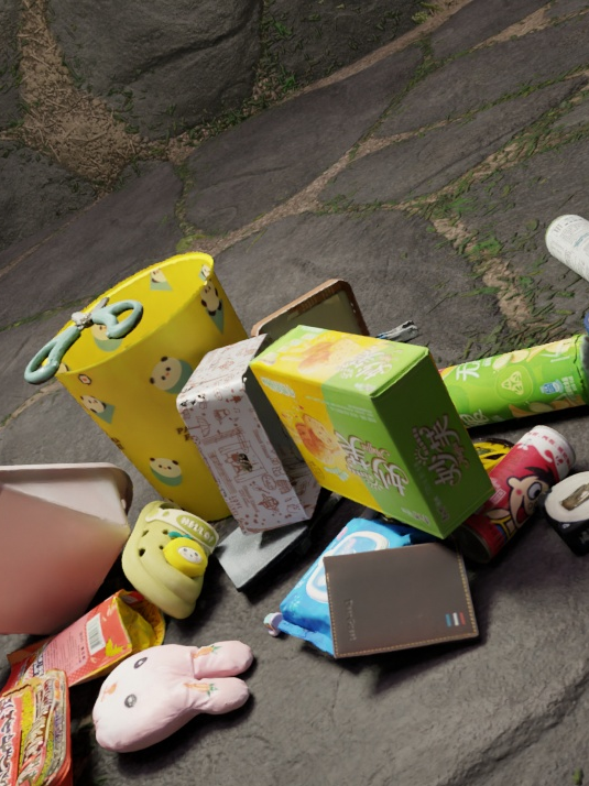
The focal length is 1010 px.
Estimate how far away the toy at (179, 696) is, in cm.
94.3
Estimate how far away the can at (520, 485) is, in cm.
91.6
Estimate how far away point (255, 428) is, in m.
1.035
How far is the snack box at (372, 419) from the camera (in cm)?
90.9
